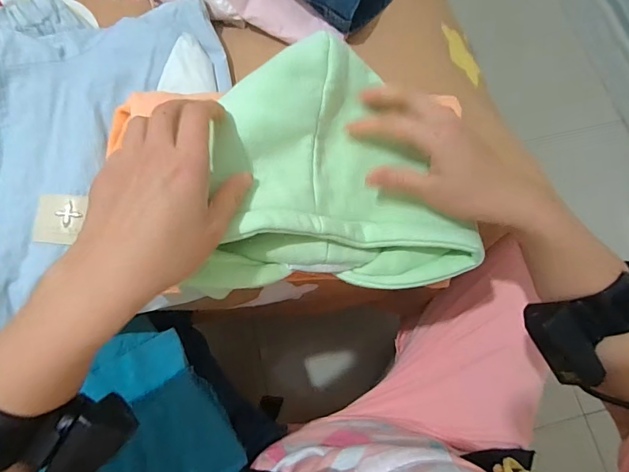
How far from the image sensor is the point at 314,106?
0.354m

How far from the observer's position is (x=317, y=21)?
45.2 cm

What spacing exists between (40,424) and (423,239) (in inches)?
11.58

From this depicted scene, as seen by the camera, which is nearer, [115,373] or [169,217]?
[169,217]

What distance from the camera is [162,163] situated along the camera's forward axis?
10.23 inches

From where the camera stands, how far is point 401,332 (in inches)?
27.63

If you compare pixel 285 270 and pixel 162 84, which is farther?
pixel 162 84

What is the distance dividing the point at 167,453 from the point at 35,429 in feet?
0.652

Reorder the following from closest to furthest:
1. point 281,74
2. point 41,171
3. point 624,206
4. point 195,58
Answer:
point 281,74 → point 41,171 → point 195,58 → point 624,206

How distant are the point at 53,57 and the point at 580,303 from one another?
20.22 inches

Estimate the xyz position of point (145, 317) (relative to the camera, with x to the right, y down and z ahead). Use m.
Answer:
(-0.190, 0.091, 0.469)

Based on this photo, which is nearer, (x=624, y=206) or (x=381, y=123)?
(x=381, y=123)

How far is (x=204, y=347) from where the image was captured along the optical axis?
1.733ft

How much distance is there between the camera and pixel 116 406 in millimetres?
267

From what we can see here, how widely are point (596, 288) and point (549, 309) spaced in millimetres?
39

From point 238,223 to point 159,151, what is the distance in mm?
72

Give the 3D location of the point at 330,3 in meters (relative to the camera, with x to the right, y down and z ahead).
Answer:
(0.016, -0.234, 0.420)

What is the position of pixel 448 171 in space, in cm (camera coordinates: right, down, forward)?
(10.4, -5.0, 32.3)

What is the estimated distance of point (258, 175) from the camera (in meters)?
0.329

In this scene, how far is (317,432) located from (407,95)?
0.362 metres

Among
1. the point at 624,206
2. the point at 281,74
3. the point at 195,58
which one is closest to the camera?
the point at 281,74

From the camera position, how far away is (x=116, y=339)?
43.8 cm

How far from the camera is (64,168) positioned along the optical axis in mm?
388
